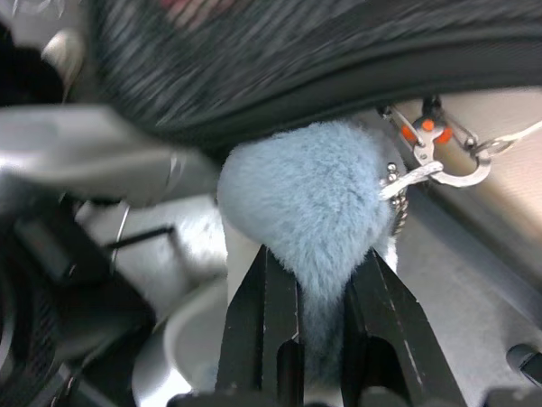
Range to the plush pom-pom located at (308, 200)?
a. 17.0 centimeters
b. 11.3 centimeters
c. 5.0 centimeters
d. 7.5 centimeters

d

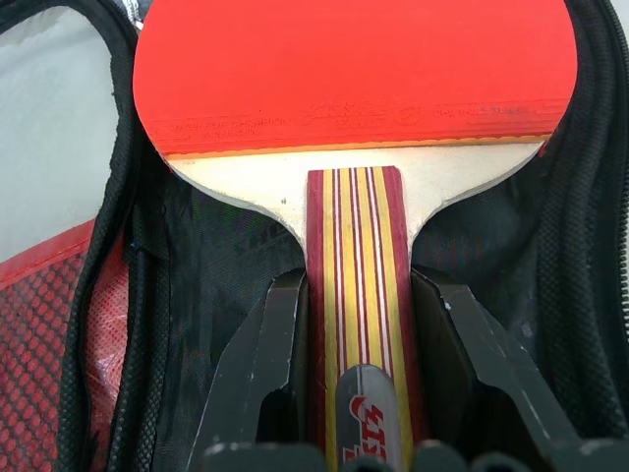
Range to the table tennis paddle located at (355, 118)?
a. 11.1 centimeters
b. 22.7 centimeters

a

